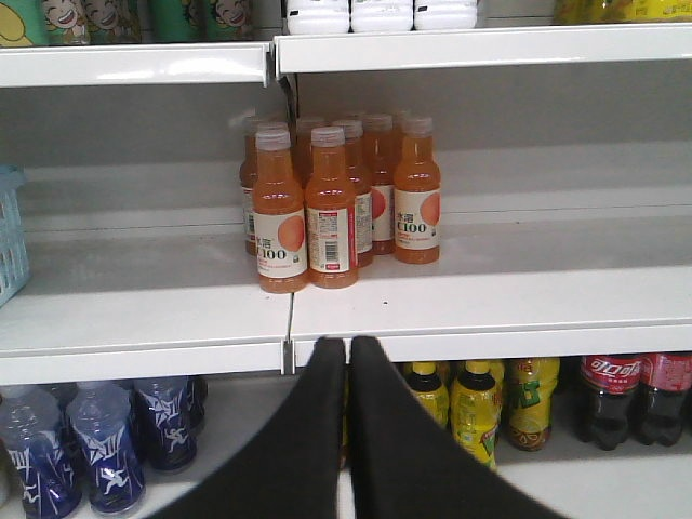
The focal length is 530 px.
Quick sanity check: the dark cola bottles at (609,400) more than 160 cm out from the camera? no
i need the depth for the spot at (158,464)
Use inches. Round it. Roughly 31 in from the viewpoint.
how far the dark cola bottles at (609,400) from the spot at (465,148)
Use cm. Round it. Just about 43 cm.
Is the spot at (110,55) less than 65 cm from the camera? yes
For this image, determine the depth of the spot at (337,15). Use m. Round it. Depth: 0.53 m.
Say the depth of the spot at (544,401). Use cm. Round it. Roughly 78 cm.
